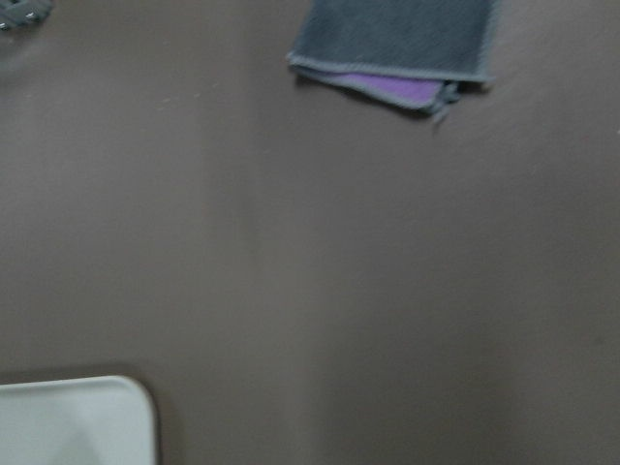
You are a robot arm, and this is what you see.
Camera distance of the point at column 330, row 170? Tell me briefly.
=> It's 0.312 m away.
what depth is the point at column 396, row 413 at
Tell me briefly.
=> Maybe 0.281 m.
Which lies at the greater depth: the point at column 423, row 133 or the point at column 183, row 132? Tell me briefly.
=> The farther one is the point at column 183, row 132.
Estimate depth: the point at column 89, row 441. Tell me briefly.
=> I'd estimate 0.342 m.
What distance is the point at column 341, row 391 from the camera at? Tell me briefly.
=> Approximately 0.292 m.
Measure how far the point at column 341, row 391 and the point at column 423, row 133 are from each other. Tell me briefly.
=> They're about 0.178 m apart.
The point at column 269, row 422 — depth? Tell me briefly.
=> That's 0.304 m.
